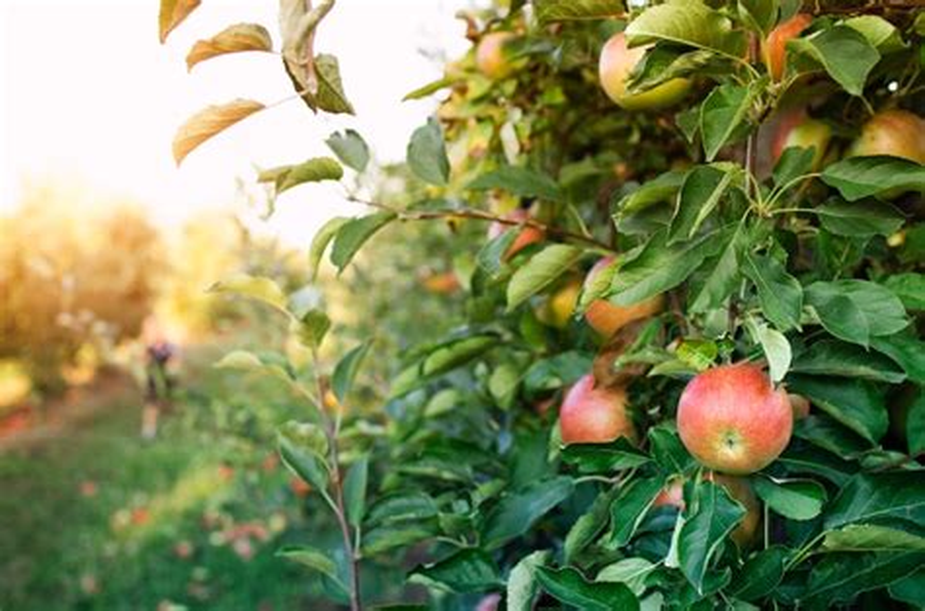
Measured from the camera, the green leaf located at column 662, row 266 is 39.1 in away.
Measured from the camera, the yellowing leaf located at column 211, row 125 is 43.5 in away.
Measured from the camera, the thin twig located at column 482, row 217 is 46.7 in away.
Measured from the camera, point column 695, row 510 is 37.9 in away.
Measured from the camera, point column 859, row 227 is 40.0 in away.
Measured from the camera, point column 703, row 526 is 37.5 in away.
